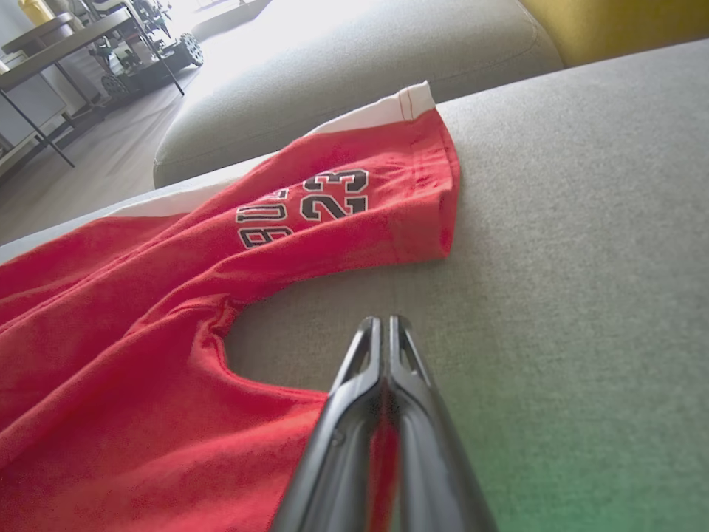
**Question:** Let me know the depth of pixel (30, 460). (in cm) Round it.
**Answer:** 13 centimetres

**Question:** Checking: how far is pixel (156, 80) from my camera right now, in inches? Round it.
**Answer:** 86 inches

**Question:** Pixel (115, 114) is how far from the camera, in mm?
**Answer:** 2134 millimetres

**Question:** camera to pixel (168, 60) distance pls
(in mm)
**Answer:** 2144 millimetres

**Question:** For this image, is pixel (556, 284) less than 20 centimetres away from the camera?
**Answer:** yes

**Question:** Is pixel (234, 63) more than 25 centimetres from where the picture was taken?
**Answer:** yes

